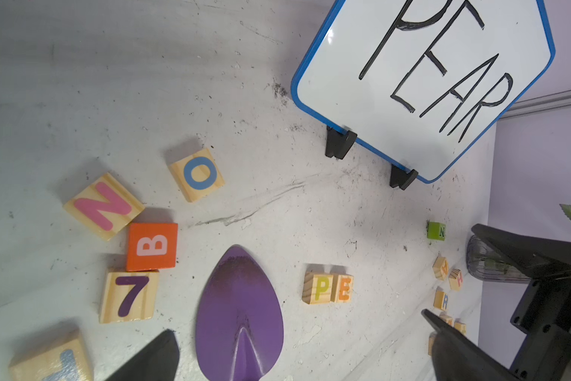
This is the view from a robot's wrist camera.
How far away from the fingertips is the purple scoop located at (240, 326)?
5.1 in
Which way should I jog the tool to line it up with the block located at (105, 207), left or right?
Left
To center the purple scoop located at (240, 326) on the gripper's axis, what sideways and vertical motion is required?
Left by 2.2 in, then down by 3.5 in
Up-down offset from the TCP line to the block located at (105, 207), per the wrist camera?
Up by 0.6 in
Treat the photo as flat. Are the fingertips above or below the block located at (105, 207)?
Below
